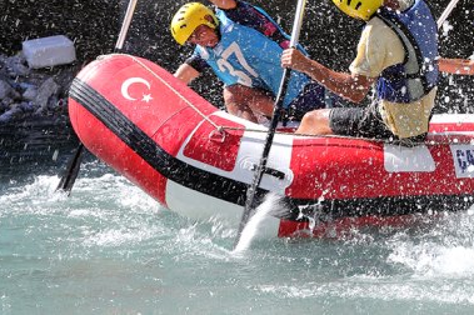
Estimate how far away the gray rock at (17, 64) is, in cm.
1199.6
